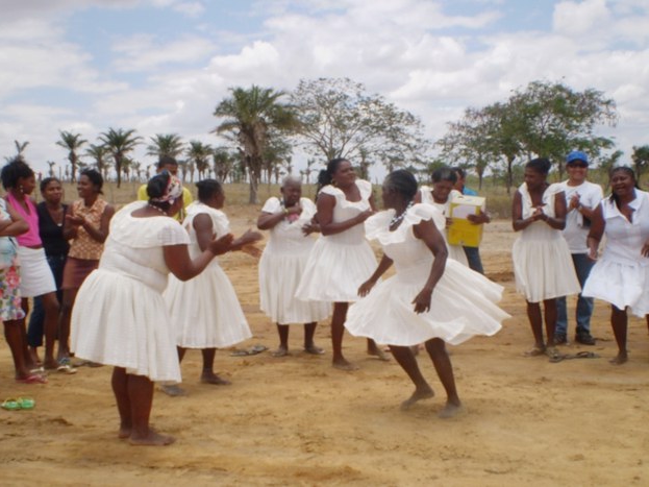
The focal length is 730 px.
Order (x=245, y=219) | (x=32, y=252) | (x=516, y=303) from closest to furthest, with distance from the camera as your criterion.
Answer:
(x=32, y=252) < (x=516, y=303) < (x=245, y=219)

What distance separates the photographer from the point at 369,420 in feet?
17.4

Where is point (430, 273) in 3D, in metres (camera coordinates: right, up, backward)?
(0.74, -0.21, -5.10)

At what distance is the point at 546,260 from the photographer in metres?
7.33

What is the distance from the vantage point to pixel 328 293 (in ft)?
22.6

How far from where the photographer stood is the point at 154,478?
4.18 m

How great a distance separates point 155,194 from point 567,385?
150 inches

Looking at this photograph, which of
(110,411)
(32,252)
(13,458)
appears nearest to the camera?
(13,458)

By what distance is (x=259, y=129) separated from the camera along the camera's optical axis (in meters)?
44.8

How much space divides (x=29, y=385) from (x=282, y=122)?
39.6 meters

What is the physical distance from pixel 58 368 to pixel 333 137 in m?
39.3

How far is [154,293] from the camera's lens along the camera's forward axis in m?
4.64

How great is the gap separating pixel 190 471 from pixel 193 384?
2.28m

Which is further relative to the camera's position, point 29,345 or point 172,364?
point 29,345

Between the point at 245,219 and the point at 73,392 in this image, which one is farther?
the point at 245,219

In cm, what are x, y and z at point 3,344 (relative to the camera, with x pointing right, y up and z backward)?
(-368, -116, -837)

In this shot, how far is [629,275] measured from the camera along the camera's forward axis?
6.77m

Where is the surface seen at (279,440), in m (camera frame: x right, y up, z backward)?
(-0.30, -1.30, -4.85)

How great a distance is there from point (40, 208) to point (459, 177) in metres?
4.52

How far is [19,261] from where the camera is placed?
21.0ft

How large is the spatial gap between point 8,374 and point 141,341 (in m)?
3.09

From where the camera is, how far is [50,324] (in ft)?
22.8
